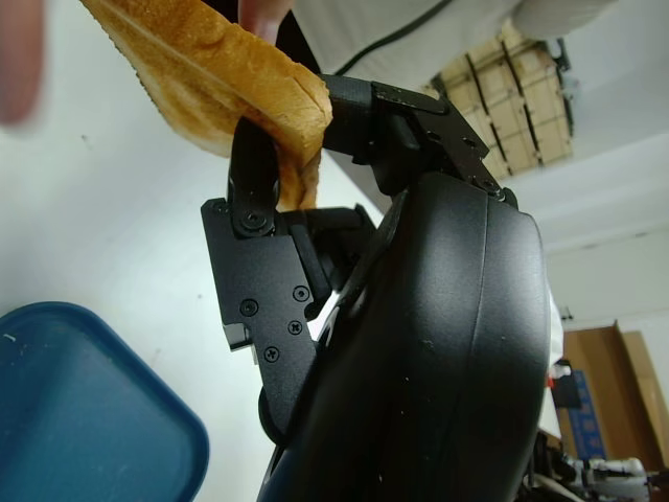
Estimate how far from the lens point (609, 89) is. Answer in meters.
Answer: 2.893
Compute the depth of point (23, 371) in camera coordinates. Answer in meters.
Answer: 0.166
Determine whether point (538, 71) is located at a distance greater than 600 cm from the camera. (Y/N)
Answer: N
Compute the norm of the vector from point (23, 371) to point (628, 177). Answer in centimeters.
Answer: 445.2
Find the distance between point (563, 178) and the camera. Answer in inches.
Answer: 132.4
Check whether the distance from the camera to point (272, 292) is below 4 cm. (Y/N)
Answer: N
